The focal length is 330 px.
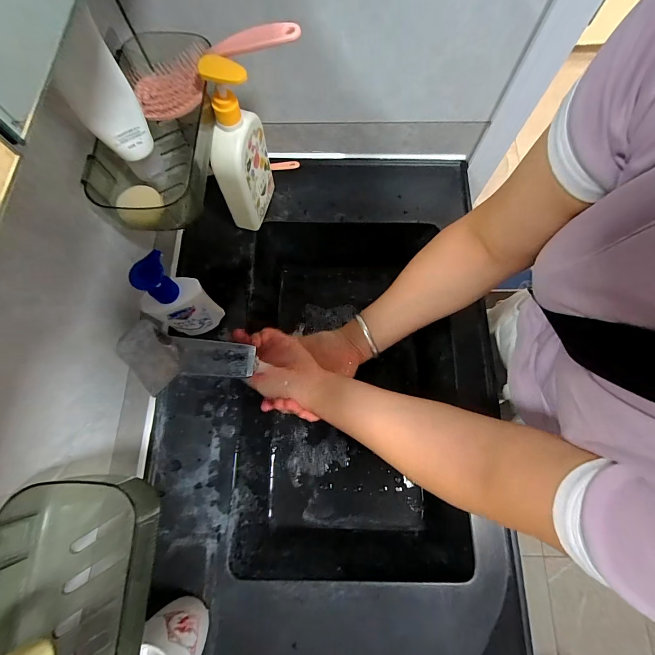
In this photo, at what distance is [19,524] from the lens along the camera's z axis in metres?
0.269

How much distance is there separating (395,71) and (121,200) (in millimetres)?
404

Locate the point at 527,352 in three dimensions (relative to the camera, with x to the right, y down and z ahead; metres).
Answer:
(0.262, 0.032, 0.425)

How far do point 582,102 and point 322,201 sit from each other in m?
0.421

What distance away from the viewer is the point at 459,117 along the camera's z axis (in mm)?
530

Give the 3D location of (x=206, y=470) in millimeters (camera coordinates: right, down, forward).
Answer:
(-168, 199, 453)

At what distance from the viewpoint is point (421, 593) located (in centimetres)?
40.8

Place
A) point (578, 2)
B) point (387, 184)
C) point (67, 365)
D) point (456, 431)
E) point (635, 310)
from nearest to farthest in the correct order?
point (635, 310) → point (456, 431) → point (67, 365) → point (578, 2) → point (387, 184)

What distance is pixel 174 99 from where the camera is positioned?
398 millimetres

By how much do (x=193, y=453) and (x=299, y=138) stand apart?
539 millimetres

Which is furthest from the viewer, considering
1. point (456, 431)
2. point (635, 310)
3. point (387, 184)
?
point (387, 184)

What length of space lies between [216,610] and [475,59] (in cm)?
79.8

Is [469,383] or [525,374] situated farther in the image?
[469,383]

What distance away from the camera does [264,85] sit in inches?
18.72

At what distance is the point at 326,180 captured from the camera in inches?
23.29

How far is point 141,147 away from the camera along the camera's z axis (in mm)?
352

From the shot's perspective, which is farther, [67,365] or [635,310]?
[67,365]

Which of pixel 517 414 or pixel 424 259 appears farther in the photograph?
pixel 517 414

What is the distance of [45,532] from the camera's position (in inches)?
11.39

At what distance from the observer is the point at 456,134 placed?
56.0cm

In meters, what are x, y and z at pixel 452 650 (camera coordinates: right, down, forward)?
(0.152, 0.394, 0.396)

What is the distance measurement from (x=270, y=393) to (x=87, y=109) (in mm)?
338

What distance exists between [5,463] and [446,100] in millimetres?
683
